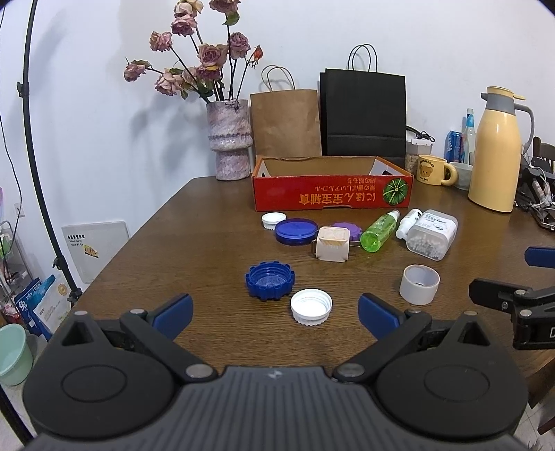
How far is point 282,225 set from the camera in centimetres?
41.1

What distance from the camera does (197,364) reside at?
62mm

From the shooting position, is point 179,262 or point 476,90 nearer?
point 179,262

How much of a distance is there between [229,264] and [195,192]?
0.393m

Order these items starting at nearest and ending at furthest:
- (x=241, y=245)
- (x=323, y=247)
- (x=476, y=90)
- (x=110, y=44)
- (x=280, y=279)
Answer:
(x=280, y=279), (x=323, y=247), (x=241, y=245), (x=110, y=44), (x=476, y=90)

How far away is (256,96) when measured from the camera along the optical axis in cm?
72.0

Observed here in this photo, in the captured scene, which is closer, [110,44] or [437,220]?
[437,220]

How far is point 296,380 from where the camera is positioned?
5.5 centimetres

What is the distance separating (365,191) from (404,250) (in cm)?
17.7

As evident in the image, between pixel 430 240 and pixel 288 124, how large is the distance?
56.2 cm

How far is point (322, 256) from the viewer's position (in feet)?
1.113

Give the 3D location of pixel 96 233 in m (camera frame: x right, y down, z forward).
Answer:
(-0.793, 0.007, 0.948)

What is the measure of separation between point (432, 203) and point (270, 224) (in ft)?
1.283

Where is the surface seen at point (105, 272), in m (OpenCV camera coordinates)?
(-0.261, 0.063, 0.332)

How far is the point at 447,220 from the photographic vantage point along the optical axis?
33.5 centimetres

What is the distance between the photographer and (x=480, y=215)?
0.454 m

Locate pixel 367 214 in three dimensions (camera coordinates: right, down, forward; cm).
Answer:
(17.7, -3.3, 47.9)

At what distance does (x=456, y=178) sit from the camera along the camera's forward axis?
614mm

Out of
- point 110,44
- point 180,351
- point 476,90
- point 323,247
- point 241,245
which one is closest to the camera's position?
point 180,351

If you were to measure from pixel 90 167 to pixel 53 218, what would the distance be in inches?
15.92

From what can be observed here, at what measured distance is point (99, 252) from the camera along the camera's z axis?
989mm

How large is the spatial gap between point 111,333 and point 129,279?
28.2 centimetres

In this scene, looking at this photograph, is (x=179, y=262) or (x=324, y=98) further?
(x=324, y=98)
